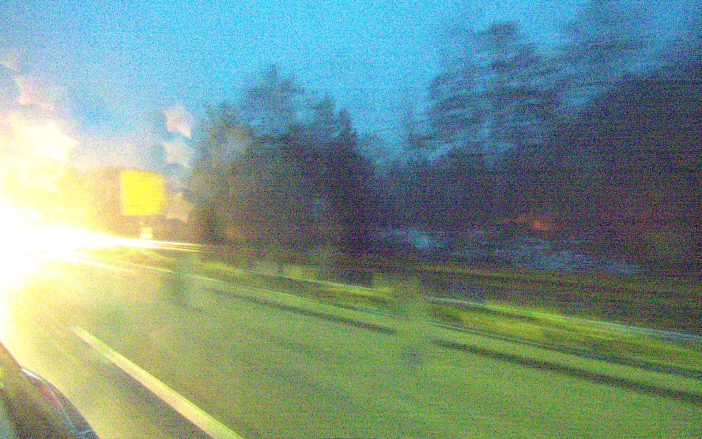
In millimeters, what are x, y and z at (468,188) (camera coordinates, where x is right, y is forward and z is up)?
(10108, 30111, 2344)

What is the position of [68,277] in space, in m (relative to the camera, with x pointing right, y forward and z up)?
(-7.84, 10.33, -1.63)

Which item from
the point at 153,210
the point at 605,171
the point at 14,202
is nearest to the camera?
the point at 153,210

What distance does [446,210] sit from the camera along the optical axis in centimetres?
3597

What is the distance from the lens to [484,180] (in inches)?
1325

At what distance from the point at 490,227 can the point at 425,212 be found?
6.90m

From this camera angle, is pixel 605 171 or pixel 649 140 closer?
pixel 649 140

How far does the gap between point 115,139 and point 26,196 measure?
24.4m

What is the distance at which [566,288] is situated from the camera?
15.6 feet

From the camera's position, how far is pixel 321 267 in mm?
7730

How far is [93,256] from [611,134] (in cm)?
2865

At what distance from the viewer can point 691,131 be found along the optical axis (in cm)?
2193

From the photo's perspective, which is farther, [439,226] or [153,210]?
[439,226]

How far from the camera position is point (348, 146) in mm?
46212

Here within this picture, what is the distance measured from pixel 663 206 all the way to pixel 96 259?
34.1 meters

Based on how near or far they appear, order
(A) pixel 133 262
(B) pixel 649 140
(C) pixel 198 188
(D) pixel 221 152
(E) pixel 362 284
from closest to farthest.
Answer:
1. (A) pixel 133 262
2. (B) pixel 649 140
3. (E) pixel 362 284
4. (D) pixel 221 152
5. (C) pixel 198 188

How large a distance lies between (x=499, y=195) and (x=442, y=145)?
796 cm

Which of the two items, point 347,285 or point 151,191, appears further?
point 347,285

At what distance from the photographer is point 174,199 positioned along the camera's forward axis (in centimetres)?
1816

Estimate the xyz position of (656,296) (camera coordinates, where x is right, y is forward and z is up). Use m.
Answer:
(3.57, 4.19, -0.88)

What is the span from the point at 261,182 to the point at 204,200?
1352 centimetres

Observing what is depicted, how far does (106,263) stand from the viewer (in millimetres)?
13965

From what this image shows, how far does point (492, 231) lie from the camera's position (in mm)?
33891
